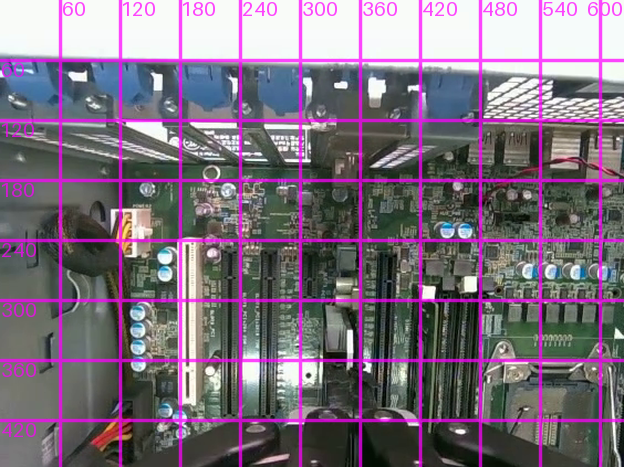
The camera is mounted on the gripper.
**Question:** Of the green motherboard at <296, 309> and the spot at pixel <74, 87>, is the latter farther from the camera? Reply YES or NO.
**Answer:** NO

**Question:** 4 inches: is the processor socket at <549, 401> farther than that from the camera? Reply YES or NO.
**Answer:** YES

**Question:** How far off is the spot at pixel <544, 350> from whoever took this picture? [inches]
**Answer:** 9.2

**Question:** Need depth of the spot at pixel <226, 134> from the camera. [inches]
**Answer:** 5.4

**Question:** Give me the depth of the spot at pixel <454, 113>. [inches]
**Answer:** 4.4

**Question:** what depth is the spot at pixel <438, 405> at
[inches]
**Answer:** 9.2

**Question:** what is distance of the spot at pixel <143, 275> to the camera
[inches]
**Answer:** 9.1

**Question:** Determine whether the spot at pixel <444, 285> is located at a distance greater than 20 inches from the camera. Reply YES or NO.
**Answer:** NO

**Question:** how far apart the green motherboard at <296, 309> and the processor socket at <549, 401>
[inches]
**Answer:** 5.9

